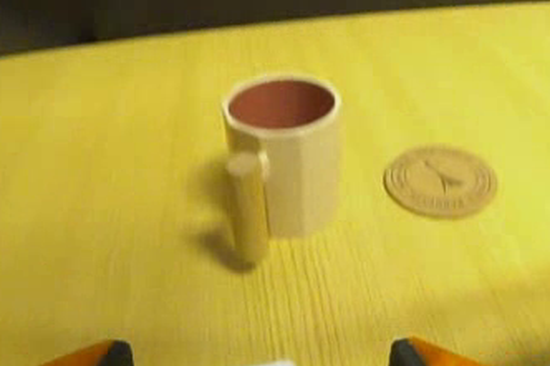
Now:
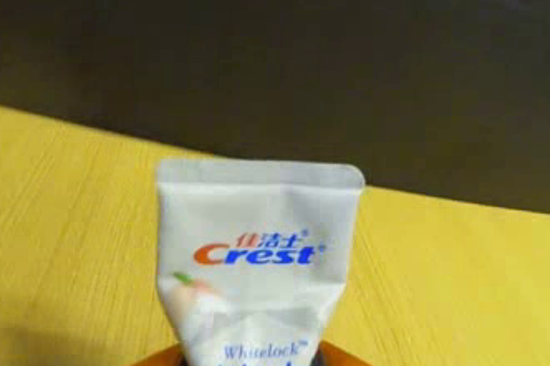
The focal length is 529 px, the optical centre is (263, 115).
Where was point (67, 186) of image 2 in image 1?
[181, 64]
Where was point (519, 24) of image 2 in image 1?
out of view
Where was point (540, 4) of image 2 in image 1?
out of view
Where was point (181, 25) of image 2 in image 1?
out of view
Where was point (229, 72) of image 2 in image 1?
out of view
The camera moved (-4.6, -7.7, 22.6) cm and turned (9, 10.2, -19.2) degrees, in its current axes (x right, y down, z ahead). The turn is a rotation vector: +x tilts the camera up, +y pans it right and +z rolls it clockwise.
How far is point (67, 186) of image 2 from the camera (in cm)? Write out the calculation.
In image 1: (181, 64)
Lens distortion: too large to triangulate
Depth by eye ≈ 35.6 cm
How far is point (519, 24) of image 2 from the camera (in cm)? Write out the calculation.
In image 1: out of view, so can't triangulate
Depth by eye ≈ 36.8 cm
